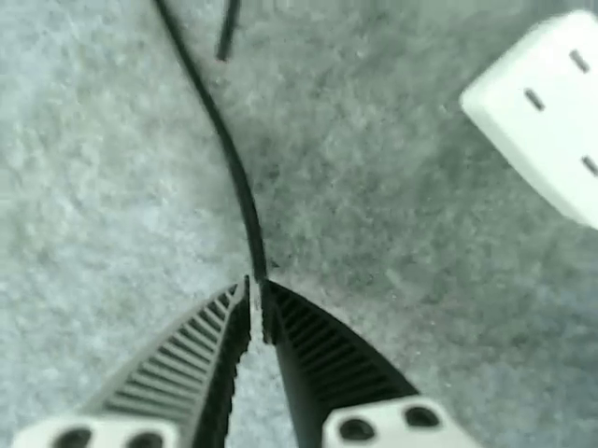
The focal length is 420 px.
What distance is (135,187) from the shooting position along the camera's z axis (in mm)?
128

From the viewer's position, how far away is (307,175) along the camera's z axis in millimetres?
121

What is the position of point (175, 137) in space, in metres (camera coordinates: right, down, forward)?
(-0.033, -0.023, 0.124)

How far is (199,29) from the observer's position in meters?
0.118

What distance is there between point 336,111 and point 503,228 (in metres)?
0.055

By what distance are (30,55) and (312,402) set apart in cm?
12.5

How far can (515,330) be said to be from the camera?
0.394 ft

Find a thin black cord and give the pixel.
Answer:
[234,169]

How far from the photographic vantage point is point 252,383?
0.133 m

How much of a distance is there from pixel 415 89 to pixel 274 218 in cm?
5.2

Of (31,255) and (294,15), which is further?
(31,255)

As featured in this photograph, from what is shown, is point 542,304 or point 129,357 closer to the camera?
point 542,304

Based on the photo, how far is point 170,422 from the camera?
0.239 ft

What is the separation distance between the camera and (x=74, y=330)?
0.459 feet

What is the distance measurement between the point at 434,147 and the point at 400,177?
12mm

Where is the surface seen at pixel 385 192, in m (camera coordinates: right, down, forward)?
(0.026, -0.007, 0.118)

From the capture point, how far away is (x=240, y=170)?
0.395 ft
